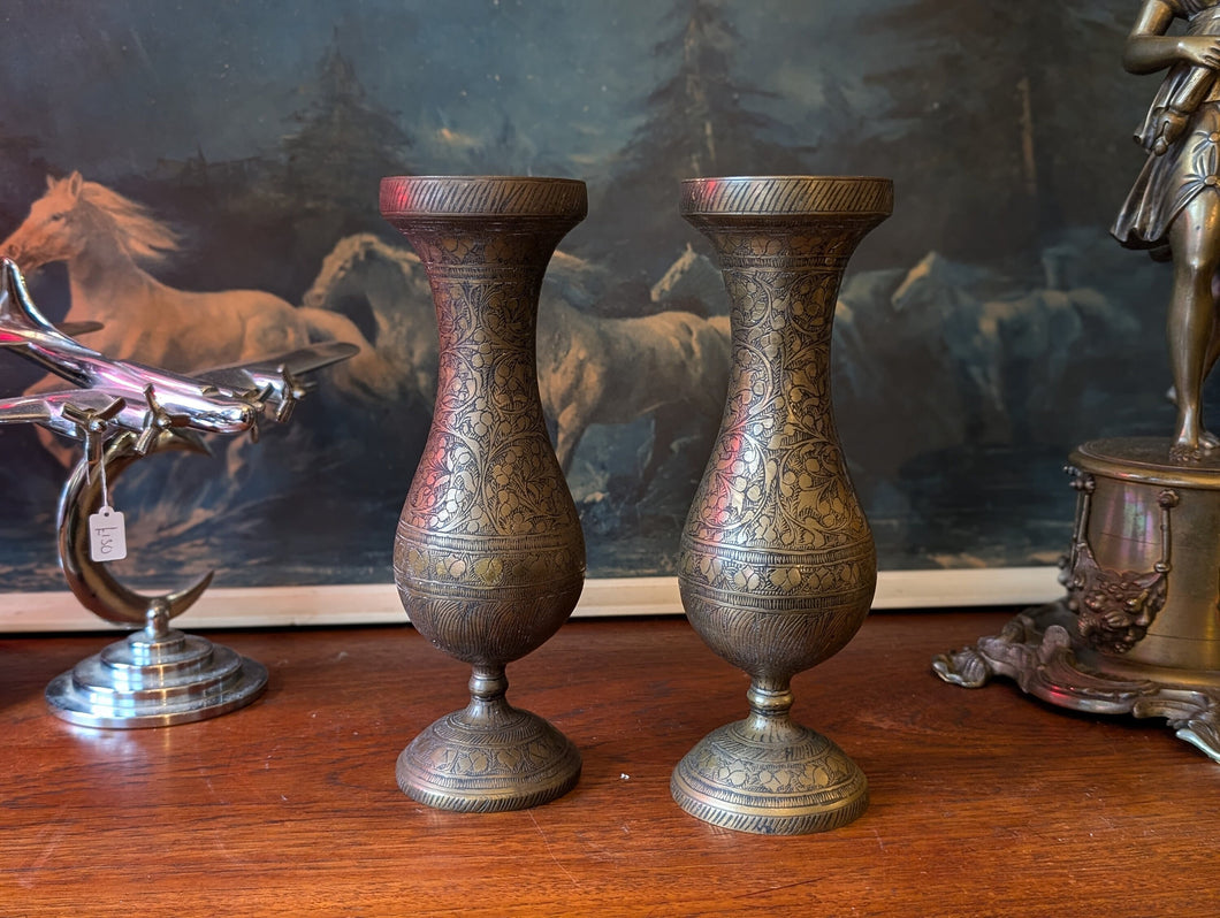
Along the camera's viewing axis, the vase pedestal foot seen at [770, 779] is 73.0 cm out.
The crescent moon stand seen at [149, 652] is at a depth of 84.5 cm.
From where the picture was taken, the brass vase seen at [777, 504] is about 71.0 cm away.
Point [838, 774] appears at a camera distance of 73.8 cm.
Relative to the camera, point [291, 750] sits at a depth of 79.8 cm.
